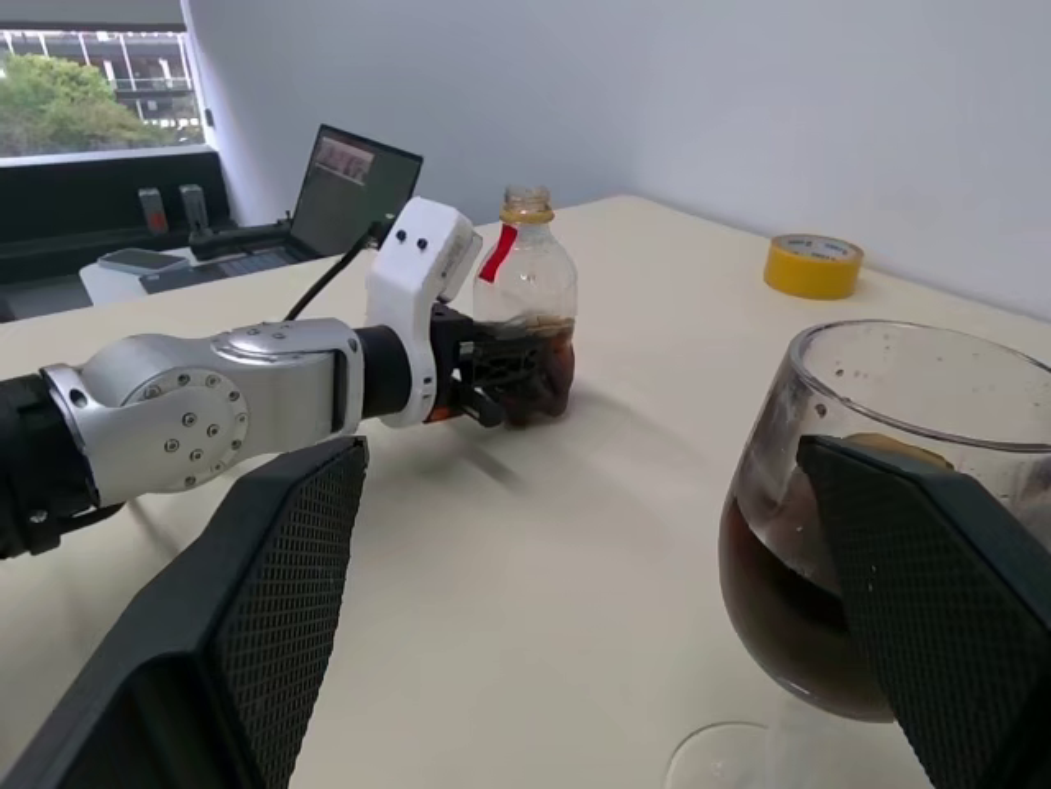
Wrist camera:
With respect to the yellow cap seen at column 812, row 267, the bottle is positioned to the left in the frame.
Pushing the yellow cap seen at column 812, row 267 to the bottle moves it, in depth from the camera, closer
